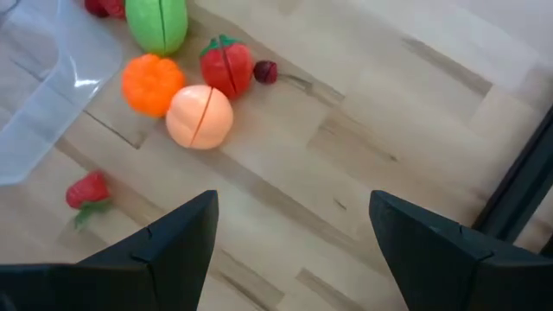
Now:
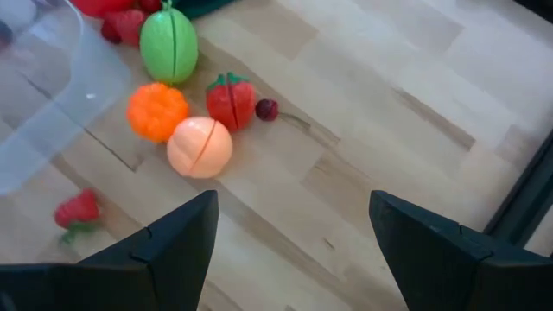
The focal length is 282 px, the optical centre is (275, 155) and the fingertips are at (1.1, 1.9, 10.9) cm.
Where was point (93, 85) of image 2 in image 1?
[85, 64]
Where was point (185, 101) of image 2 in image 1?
[179, 71]
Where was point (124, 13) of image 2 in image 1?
out of view
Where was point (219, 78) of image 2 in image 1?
[211, 42]
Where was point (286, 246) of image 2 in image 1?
[297, 210]
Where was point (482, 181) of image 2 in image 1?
[501, 128]
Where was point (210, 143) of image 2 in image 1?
[208, 112]
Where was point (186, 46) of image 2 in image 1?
[173, 10]
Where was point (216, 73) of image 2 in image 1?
[209, 38]
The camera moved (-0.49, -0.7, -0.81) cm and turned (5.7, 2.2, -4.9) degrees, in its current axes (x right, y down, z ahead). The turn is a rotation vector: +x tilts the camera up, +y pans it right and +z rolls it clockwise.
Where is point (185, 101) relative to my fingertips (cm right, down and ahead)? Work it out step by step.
Match in image 1: (179, 71)
Lens distortion: small
With the camera's turn undone = (179, 71) rotated by (-5.7, -2.2, 4.9) degrees = (176, 92)
Disparity in x = 176 - 185 = -9 px, too small to triangulate
Depth ≈ 24.8 cm
Right of the camera = (x - centre x) * depth / focal length = (185 - 275) * 24.8 / 282 = -7.9 cm
Down from the camera = (y - centre y) * depth / focal length = (101 - 155) * 24.8 / 282 = -4.7 cm
From the fingertips = (right, down, depth) - fingertips = (-7.9, -4.7, 24.8) - (1.1, 1.9, 10.9) = (-9.0, -6.6, 13.9) cm
Would closing now pinch that exact spot? no
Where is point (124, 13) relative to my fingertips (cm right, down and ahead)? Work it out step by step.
Match in image 1: out of view, so can't triangulate
Depth ≈ 25.7 cm
Right of the camera ≈ -14.0 cm
Down from the camera ≈ -13.1 cm
From the fingertips = (right, down, depth) - fingertips = (-14.0, -13.1, 25.7) - (1.1, 1.9, 10.9) = (-15.1, -15.0, 14.8) cm
Would closing now pinch that exact spot? no
